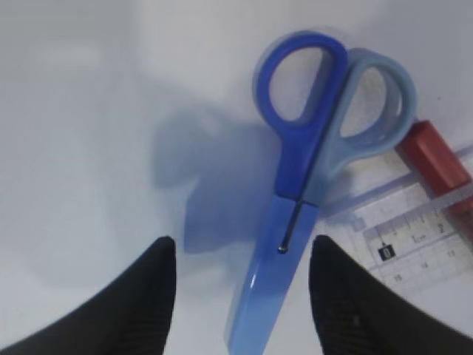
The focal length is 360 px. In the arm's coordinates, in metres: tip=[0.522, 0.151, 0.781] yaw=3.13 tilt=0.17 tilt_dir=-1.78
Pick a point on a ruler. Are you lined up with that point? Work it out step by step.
Ruler: at (401, 233)
Spot straight below the gripper: (241, 245)
Error right in the picture ≈ 0.055 m
Error up in the picture ≈ 0.008 m
Picture right, in the arm's axes = (cos(yaw), sin(yaw)) = (cos(3.13), sin(3.13)) = (-1.000, 0.012)
Picture up, in the arm's axes = (-sin(yaw), cos(yaw)) = (-0.012, -1.000)
Move = error right × picture right + error up × picture up = 0.055 × (-1.000, 0.012) + 0.008 × (-0.012, -1.000) = (-0.055, -0.007) m
New position = tip + move = (0.522, 0.151) + (-0.055, -0.007) = (0.467, 0.144) m
Length of the move = √((-0.055)² + (-0.007)²) = 0.055 m
Lined up (within 0.02 m)? 0.055 ≥ 0.02, so no
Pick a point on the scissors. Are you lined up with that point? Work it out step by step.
Scissors: at (315, 153)
Spot straight below the gripper: (241, 245)
Error right in the picture ≈ 0.025 m
Error up in the picture ≈ 0.034 m
Picture right, in the arm's axes = (cos(yaw), sin(yaw)) = (cos(3.13), sin(3.13)) = (-1.000, 0.012)
Picture up, in the arm's axes = (-sin(yaw), cos(yaw)) = (-0.012, -1.000)
Move = error right × picture right + error up × picture up = 0.025 × (-1.000, 0.012) + 0.034 × (-0.012, -1.000) = (-0.025, -0.034) m
New position = tip + move = (0.522, 0.151) + (-0.025, -0.034) = (0.497, 0.117) m
Length of the move = √((-0.025)² + (-0.034)²) = 0.042 m
Lined up (within 0.02 m)? 0.042 ≥ 0.02, so no
